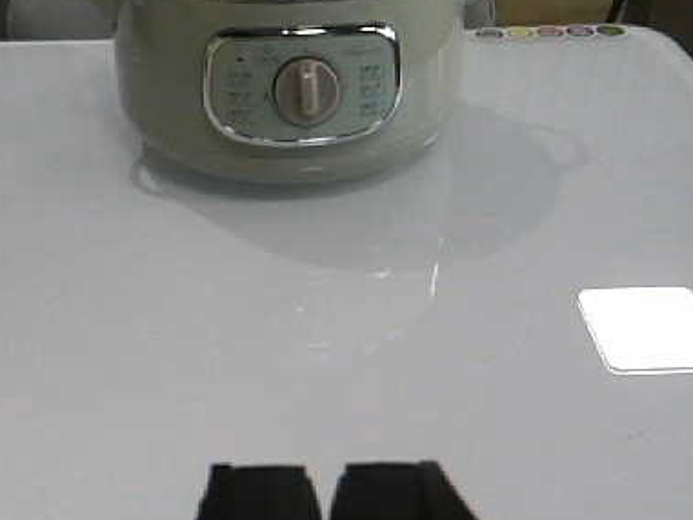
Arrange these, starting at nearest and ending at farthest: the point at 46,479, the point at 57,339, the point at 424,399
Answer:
the point at 46,479
the point at 424,399
the point at 57,339

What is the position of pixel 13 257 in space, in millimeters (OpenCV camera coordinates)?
(-203, -2, 541)

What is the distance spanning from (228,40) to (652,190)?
0.991ft

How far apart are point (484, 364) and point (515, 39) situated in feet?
1.516

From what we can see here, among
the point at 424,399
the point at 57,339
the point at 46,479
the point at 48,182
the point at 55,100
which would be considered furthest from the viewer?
the point at 55,100

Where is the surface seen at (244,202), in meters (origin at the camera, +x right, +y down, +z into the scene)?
(-0.068, -0.038, 0.598)

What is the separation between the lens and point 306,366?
1.503 ft

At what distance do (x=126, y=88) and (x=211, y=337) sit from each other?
21.5 cm

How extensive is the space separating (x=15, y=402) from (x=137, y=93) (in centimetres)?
23.9

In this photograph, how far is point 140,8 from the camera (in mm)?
551

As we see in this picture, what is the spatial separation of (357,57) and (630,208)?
20.9 cm

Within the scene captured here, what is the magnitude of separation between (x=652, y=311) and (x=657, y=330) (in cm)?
1.7

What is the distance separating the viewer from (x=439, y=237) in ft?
1.856

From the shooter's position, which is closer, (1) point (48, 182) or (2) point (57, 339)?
(2) point (57, 339)

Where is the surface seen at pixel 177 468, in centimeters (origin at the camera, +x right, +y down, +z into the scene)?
(-7.7, 9.5, 40.2)

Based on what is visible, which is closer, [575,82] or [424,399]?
[424,399]

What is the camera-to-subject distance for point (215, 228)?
0.570 meters

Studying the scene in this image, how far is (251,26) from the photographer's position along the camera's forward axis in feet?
1.723

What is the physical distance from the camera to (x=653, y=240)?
568mm

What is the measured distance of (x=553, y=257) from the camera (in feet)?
1.802

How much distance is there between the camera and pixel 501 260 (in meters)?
0.546

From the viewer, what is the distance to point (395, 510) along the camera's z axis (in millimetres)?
105

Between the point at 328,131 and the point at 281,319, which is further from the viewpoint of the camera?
the point at 328,131
